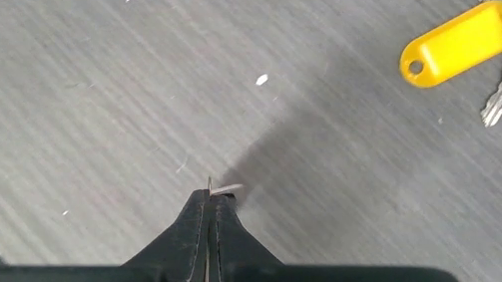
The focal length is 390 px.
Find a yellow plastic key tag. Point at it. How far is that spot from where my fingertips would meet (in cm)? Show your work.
Where the fingertips would meet: pixel (208, 203), depth ≈ 14.9 cm
Yellow plastic key tag: pixel (472, 37), depth ≈ 16.0 cm
Ahead = object depth - fingertip depth = 16.0 - 14.9 = 1.1 cm
Right of the fingertips ≈ 10.9 cm
Down from the fingertips ≈ -6.7 cm
Distance = sqrt(ahead^2 + right^2 + down^2) = sqrt(1.1^2 + 10.9^2 + (-6.7)^2) = 12.8 cm
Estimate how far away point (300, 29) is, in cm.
18.0
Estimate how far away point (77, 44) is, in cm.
20.9
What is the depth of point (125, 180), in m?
0.213
